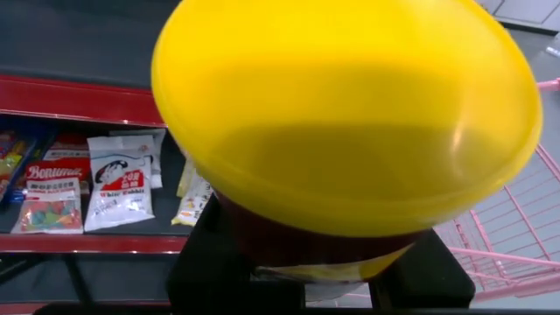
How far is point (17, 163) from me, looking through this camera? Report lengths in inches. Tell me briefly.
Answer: Along the camera's viewing axis, point (17, 163) is 25.1 inches out.
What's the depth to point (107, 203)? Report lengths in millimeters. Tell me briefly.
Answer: The distance between the lens and point (107, 203) is 620 millimeters.
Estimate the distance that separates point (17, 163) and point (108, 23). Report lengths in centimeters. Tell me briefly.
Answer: The vector from point (17, 163) to point (108, 23) has a length of 48.2 centimeters.
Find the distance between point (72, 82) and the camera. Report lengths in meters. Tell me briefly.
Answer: In camera coordinates, point (72, 82) has a depth of 0.296 meters.
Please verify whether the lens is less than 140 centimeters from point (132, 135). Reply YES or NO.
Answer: YES.
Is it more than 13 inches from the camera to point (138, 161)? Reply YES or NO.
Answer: YES.
